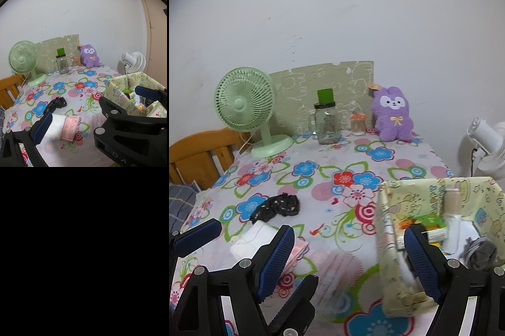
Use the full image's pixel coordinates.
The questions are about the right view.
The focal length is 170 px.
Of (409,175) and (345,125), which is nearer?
(409,175)

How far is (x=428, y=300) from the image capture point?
0.088m

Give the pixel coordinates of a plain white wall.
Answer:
[350,26]

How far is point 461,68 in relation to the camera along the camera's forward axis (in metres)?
0.516

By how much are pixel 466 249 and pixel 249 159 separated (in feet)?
2.186

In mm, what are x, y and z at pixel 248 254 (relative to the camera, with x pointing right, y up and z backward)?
(-143, -132, -224)

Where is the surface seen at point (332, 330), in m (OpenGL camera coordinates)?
(-0.010, -0.192, -0.140)

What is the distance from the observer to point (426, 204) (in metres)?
0.225

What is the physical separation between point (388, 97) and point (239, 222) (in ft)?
1.937

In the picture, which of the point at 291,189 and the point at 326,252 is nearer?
the point at 326,252

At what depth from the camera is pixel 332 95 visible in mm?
528

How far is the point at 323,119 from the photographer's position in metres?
0.551

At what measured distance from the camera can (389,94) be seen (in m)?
0.579

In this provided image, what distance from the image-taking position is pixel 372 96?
636 mm

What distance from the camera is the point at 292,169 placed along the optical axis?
1.570 feet

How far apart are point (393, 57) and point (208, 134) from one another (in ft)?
2.934

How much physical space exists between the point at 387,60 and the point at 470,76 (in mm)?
398

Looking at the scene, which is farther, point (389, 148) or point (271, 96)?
point (389, 148)
